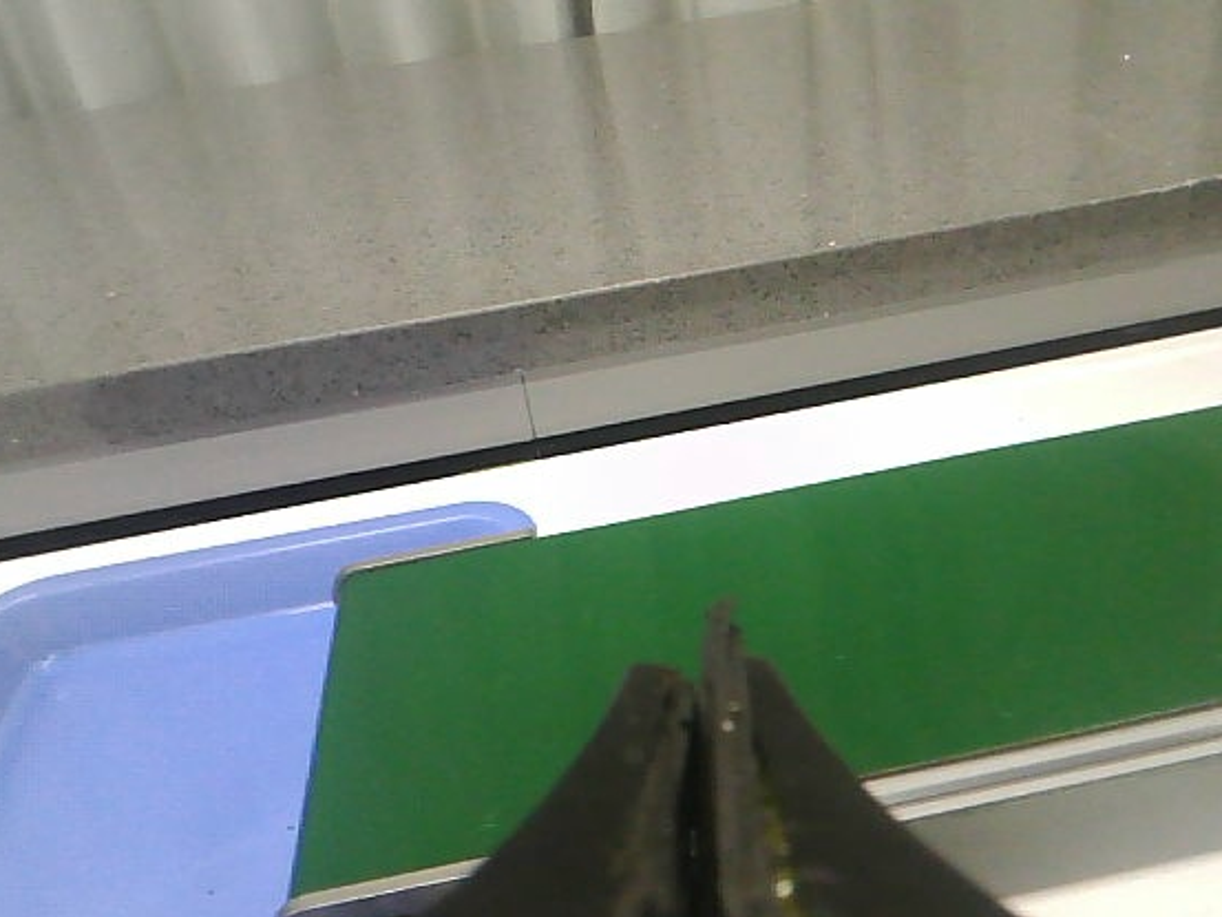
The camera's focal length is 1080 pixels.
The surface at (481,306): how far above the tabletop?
About 3.7 inches
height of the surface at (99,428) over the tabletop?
About 2.6 inches
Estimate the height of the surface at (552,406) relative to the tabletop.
About 1.0 inches
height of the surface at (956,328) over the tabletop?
About 1.0 inches
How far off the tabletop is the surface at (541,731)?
About 2.7 inches
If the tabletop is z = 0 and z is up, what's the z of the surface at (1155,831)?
About 0.0 inches
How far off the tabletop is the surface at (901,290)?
About 2.4 inches
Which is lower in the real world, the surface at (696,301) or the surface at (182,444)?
The surface at (182,444)
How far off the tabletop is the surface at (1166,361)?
About 0.0 inches
